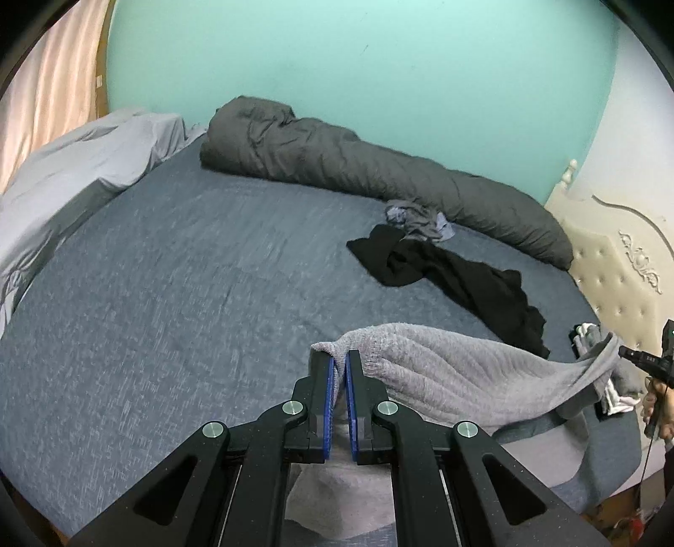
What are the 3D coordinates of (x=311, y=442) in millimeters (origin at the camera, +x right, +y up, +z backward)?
(-8, -46, -66)

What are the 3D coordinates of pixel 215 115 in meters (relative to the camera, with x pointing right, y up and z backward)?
(-0.416, 0.580, -0.661)

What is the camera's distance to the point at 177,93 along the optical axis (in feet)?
2.668

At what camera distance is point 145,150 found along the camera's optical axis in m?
0.642

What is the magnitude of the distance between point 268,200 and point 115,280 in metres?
0.477

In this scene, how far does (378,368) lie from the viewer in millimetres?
134

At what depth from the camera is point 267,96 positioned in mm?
899

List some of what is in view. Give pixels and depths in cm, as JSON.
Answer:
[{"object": "bed", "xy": [169, 303], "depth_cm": 39.4}, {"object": "grey fleece garment", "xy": [455, 370], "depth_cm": 15.4}]

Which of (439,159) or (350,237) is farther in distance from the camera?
(439,159)

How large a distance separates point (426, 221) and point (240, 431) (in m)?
0.838

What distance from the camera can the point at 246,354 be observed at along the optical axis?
384 millimetres

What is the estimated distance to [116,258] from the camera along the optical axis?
1.346 feet

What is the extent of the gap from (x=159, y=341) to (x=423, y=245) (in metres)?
0.608

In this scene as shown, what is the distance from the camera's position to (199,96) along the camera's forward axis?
0.849m

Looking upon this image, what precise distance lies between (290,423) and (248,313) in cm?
39.7

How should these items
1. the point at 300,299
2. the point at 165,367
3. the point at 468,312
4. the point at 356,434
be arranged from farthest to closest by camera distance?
the point at 468,312 > the point at 300,299 > the point at 165,367 > the point at 356,434

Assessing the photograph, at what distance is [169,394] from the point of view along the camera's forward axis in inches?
11.45

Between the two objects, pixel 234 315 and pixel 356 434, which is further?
pixel 234 315
